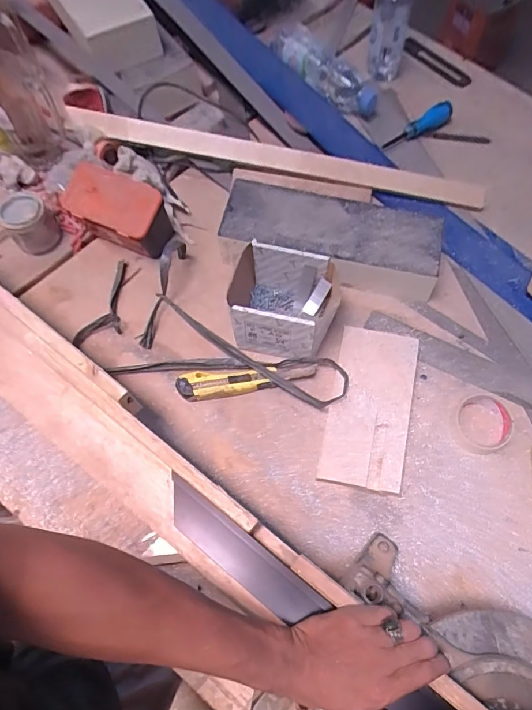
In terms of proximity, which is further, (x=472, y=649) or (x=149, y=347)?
(x=149, y=347)

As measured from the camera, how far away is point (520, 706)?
1.085 ft

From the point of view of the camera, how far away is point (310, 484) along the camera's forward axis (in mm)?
551

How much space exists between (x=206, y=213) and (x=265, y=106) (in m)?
0.22

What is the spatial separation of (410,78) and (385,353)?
60.7 cm

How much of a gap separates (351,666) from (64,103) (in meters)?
0.92

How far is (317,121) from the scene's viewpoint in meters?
0.86

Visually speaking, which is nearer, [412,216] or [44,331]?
[44,331]

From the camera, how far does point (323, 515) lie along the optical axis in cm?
52.6

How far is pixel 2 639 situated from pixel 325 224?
640 mm

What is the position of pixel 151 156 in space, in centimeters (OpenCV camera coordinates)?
(-17.5, -29.7, 82.4)

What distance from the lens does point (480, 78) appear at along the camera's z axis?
94.9cm

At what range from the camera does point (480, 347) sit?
2.140 feet

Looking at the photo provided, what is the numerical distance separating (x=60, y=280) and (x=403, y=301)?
53.3cm

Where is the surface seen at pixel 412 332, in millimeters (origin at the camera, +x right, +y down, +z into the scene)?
(233, -26, 664)

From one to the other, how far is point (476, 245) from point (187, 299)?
1.628 feet

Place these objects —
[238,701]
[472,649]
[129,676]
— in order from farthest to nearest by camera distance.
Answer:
[129,676]
[238,701]
[472,649]

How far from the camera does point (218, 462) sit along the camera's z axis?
573 millimetres

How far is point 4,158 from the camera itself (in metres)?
0.79

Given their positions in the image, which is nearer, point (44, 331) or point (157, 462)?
point (157, 462)

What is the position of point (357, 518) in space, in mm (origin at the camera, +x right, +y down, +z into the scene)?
(126, 223, 523)

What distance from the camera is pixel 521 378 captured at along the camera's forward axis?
61.9 centimetres

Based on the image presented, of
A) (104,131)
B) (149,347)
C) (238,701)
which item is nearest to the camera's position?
(238,701)
